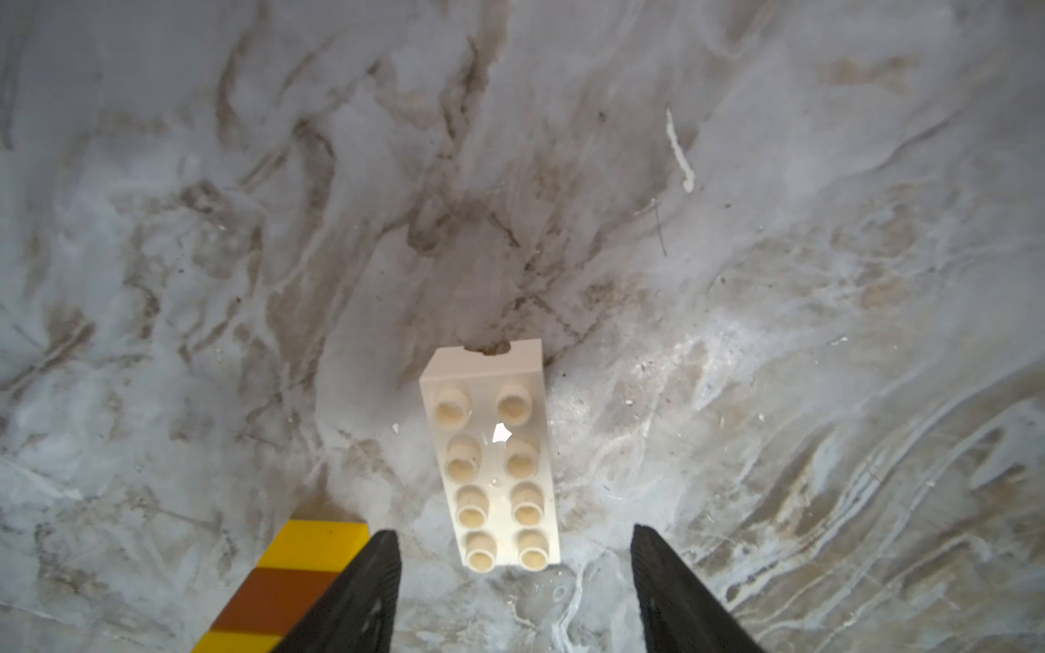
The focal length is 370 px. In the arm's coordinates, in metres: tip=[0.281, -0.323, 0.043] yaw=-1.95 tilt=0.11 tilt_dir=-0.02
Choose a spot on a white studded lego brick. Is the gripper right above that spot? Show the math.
White studded lego brick: at (484, 393)
Spot straight below the gripper: (517, 518)
Offset right in the image ~ -0.009 m
Offset up in the image ~ 0.036 m
Image right, in the arm's axes = (cos(yaw), sin(yaw)) = (cos(-1.95), sin(-1.95)) = (-0.370, -0.929)
Image up, in the arm's axes = (-sin(yaw), cos(yaw)) = (0.929, -0.370)
Move = offset right * image right + offset up * image up = -0.009 * (-0.370, -0.929) + 0.036 * (0.929, -0.370) = (0.037, -0.005) m
Target = tip + move = (0.281, -0.323) + (0.037, -0.005) = (0.318, -0.328) m
Length of the move = sqrt(0.037**2 + (-0.005)**2) = 0.037 m
Lined up (within 0.02 m)? 0.037 >= 0.02, so no
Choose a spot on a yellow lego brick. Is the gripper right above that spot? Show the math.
Yellow lego brick: at (310, 545)
Spot straight below the gripper: (517, 518)
Offset right in the image ~ -0.075 m
Offset up in the image ~ -0.030 m
Image right, in the arm's axes = (cos(yaw), sin(yaw)) = (cos(-1.95), sin(-1.95)) = (-0.370, -0.929)
Image up, in the arm's axes = (-sin(yaw), cos(yaw)) = (0.929, -0.370)
Move = offset right * image right + offset up * image up = -0.075 * (-0.370, -0.929) + (-0.030) * (0.929, -0.370) = (0.000, 0.081) m
Target = tip + move = (0.281, -0.323) + (0.000, 0.081) = (0.281, -0.242) m
Length of the move = sqrt(0.000**2 + 0.081**2) = 0.081 m
Lined up (within 0.02 m)? 0.081 >= 0.02, so no
